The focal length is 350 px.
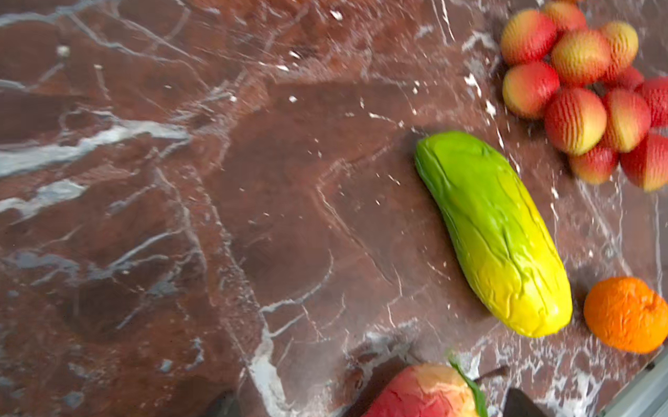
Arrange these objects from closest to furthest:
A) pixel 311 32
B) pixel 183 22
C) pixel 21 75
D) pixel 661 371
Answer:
1. pixel 21 75
2. pixel 183 22
3. pixel 311 32
4. pixel 661 371

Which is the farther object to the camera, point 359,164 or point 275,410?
point 359,164

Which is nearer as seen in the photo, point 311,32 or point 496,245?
point 496,245

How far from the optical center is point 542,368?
22.2 centimetres

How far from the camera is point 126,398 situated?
14.6 cm

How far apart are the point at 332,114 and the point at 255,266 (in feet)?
0.29

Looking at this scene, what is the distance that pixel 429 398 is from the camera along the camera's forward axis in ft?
0.48

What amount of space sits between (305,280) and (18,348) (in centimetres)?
10.7

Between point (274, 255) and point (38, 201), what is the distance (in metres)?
0.09

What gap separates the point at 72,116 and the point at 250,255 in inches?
3.56

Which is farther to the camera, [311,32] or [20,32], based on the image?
[311,32]

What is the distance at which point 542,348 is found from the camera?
0.23 meters

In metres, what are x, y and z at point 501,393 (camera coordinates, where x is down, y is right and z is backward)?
(0.106, 0.103, -0.207)

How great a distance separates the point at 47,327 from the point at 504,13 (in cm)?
34.7

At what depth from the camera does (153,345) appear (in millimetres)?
153

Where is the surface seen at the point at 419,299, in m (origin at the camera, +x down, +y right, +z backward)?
(0.049, 0.050, -0.200)

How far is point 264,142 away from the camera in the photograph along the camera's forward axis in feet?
0.61

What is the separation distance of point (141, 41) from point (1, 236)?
0.10m

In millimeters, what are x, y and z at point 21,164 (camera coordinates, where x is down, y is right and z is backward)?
(-16, -119, -151)

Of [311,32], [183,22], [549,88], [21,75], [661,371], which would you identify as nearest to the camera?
[21,75]

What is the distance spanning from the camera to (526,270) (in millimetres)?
175

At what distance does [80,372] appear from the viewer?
14.4 centimetres

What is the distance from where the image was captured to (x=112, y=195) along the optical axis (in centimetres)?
15.9
